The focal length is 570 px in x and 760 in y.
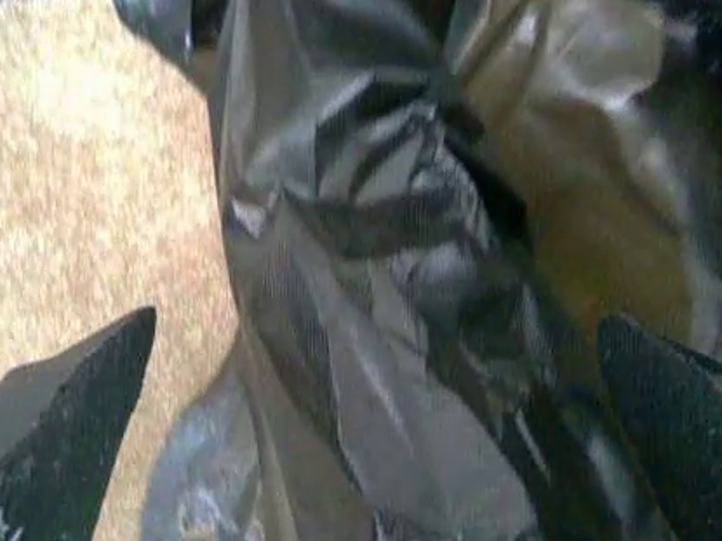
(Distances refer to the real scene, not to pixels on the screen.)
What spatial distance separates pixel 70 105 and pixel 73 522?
0.368 m

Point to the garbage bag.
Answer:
[402, 308]

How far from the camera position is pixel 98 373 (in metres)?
0.100

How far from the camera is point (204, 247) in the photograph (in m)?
0.399

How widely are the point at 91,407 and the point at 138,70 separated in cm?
36.9

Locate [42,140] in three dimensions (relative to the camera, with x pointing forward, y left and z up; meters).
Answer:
(0.388, 0.223, 0.068)

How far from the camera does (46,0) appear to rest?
41.5 cm

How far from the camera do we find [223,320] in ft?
1.270

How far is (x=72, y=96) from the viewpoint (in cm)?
40.2

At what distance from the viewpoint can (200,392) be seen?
14.26 inches

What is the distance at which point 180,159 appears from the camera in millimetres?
412

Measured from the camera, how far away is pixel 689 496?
0.318 ft

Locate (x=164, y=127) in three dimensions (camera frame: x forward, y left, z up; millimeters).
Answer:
(415, 145, 78)

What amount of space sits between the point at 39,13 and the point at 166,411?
24.2cm

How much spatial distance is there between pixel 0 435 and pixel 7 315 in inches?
12.77
